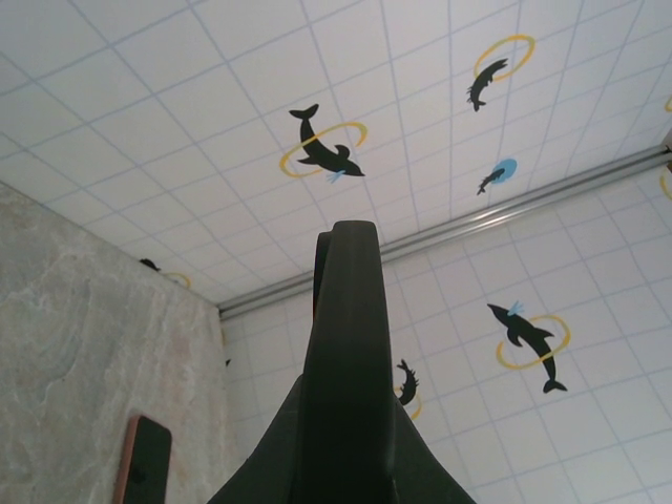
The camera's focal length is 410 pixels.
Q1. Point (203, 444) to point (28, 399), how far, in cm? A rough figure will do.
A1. I'd say 30 centimetres.

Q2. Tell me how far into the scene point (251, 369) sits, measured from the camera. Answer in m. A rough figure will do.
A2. It's roughly 0.85 metres from the lens.

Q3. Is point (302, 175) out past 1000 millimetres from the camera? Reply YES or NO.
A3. NO

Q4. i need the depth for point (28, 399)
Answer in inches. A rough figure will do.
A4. About 15 inches from the camera.

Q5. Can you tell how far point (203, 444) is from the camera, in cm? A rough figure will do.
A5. It's 63 centimetres away.

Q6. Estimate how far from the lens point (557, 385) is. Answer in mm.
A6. I'd say 704 millimetres.

